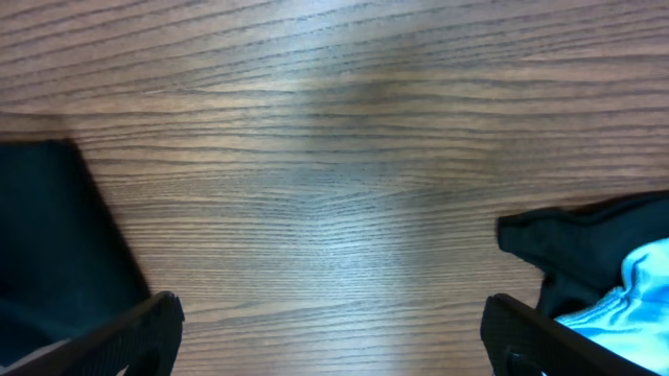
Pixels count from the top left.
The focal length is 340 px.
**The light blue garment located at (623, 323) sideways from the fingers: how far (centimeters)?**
19.5 cm to the right.

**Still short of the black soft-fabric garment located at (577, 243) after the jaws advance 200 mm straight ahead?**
No.

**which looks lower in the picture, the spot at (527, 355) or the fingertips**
The spot at (527, 355).

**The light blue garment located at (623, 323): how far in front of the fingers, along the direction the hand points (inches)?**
Approx. 3.8 in.

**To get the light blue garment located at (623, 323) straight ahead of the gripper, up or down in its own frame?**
Down.

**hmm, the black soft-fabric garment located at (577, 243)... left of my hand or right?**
Right.

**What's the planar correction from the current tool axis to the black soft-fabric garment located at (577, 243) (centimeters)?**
15.0 cm to the right; 4.6 cm down.

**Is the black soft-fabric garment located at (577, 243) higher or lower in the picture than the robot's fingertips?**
Higher.

